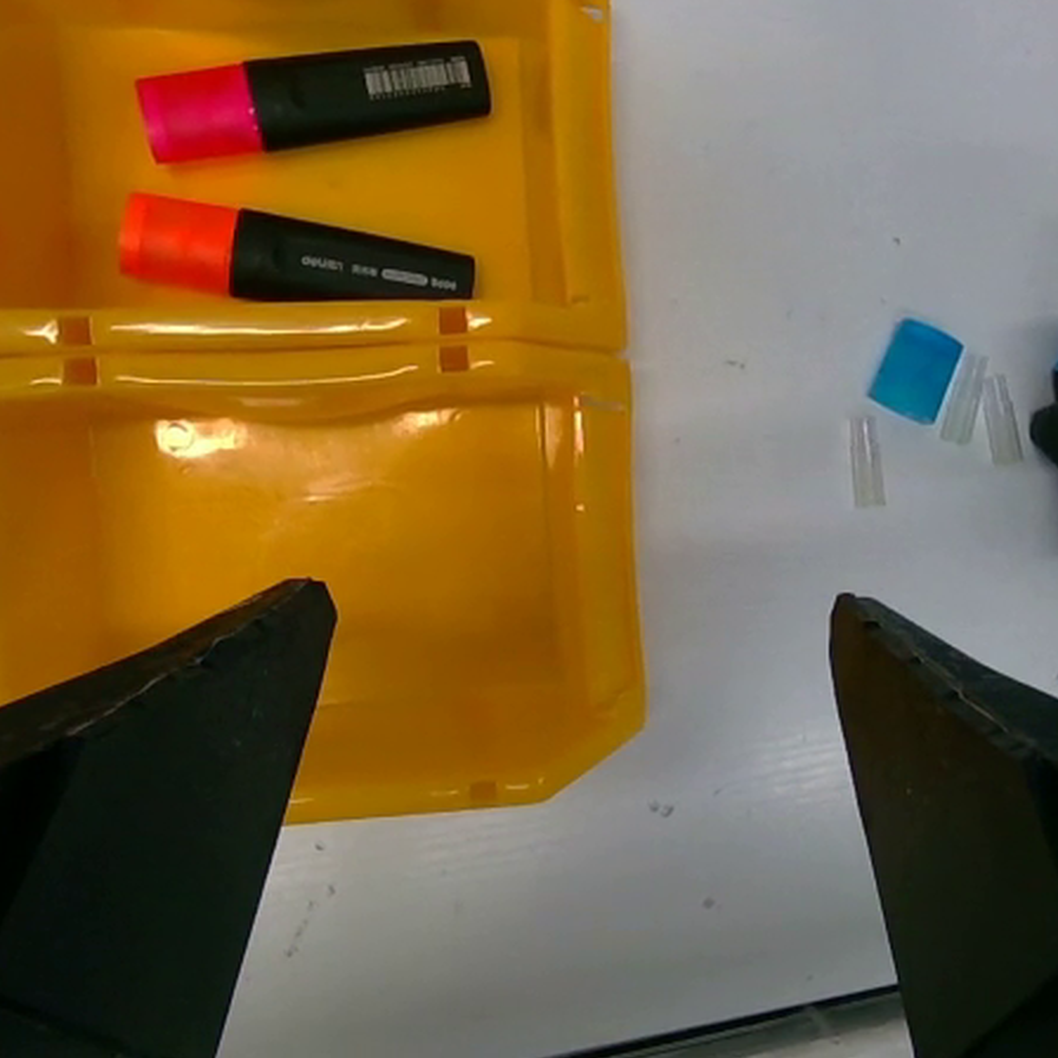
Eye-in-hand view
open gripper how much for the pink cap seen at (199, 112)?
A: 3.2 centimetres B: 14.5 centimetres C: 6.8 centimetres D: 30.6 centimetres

A

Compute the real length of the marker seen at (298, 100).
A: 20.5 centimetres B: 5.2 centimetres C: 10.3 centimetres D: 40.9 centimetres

C

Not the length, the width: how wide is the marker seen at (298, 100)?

2.5 centimetres.

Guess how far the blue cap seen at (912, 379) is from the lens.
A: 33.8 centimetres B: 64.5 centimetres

A

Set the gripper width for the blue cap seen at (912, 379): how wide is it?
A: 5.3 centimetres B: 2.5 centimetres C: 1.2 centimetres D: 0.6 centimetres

B

